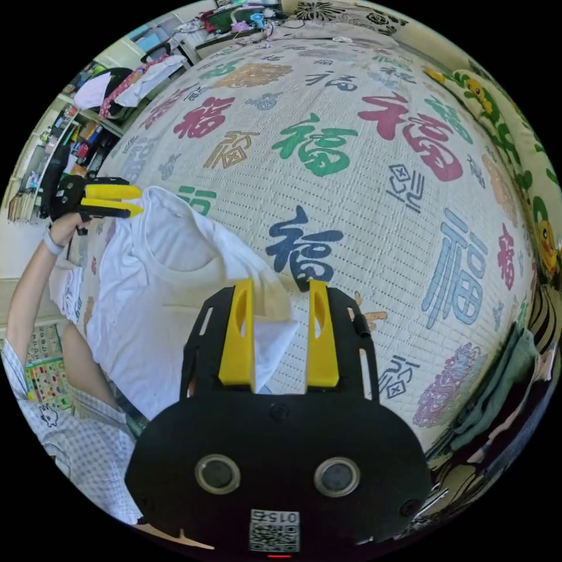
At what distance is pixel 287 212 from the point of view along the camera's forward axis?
151 mm

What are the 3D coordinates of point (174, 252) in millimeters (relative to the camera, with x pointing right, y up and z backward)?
(-133, 41, -175)

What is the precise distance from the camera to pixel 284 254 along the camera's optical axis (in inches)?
6.02

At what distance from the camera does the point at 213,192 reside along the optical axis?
0.165m

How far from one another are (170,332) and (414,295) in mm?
288

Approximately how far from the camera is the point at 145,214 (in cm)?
18.6

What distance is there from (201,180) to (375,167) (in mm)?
208

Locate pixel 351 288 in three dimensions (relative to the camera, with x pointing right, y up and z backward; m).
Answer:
(0.065, -0.004, -0.145)

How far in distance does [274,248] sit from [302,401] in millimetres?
131

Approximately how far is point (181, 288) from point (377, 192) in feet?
0.795

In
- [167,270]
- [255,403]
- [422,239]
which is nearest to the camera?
[255,403]

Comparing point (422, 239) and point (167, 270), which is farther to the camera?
point (167, 270)

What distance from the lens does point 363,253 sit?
0.142m

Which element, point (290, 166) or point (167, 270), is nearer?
point (290, 166)

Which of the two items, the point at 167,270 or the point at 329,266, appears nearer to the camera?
the point at 329,266

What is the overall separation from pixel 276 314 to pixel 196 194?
0.172m

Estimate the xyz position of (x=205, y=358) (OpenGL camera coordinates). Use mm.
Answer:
(-35, -33, -65)

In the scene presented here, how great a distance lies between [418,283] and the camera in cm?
13.4

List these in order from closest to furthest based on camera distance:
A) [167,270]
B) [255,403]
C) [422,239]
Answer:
[255,403] < [422,239] < [167,270]

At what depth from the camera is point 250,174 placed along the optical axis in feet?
0.513

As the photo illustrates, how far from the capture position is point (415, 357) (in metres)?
0.135

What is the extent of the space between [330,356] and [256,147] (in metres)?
0.220

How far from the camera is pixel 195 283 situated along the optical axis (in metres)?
0.170
